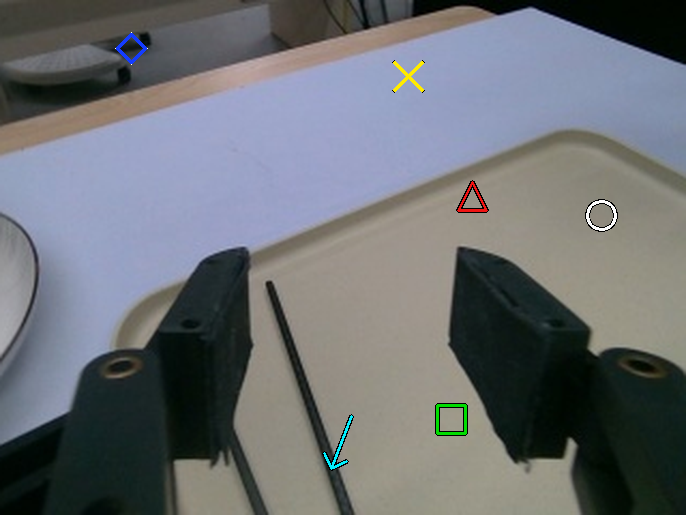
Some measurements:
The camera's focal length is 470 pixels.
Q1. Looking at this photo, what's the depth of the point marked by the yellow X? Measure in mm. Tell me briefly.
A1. It's 460 millimetres away.

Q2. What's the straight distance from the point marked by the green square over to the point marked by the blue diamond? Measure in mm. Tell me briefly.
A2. They're about 2087 millimetres apart.

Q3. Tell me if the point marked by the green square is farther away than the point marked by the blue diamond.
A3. no

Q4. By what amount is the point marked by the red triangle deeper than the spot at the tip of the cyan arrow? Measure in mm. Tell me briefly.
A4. Roughly 132 millimetres.

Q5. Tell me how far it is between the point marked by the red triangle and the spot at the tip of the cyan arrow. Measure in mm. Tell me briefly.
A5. 209 millimetres or so.

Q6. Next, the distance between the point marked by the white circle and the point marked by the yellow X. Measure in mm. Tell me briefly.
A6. Roughly 230 millimetres.

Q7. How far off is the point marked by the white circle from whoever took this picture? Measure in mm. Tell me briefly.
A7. Looks like 322 millimetres.

